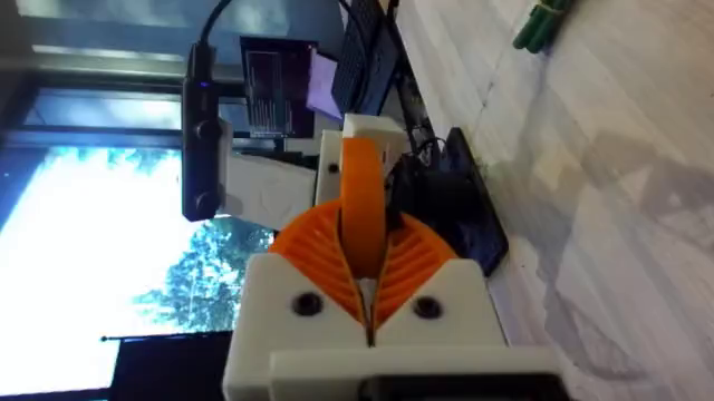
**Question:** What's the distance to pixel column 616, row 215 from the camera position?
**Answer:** It's roughly 29cm from the lens.

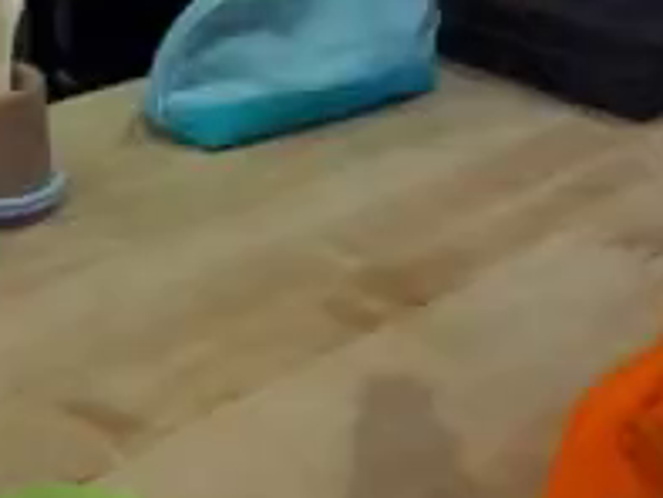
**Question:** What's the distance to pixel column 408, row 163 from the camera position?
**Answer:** It's roughly 76cm from the lens.

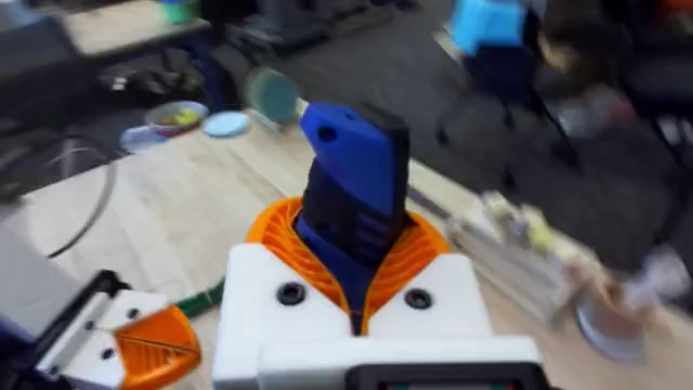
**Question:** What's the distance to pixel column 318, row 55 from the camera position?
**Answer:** It's roughly 388cm from the lens.

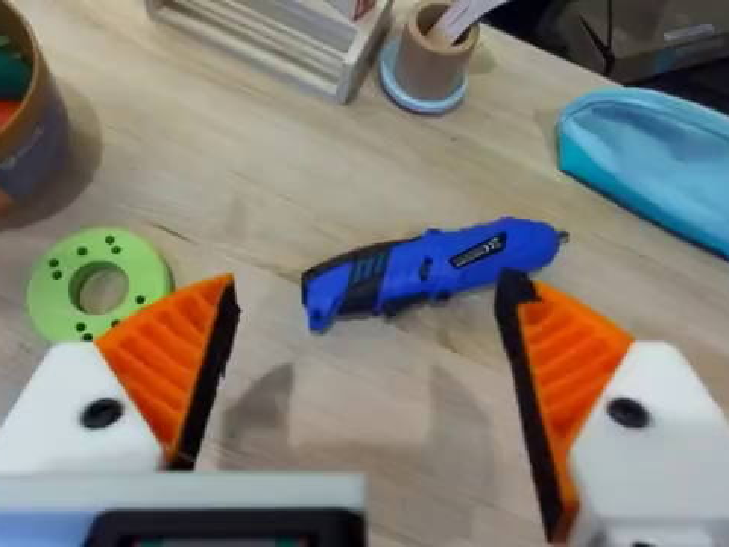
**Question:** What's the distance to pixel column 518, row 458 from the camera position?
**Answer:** It's roughly 40cm from the lens.

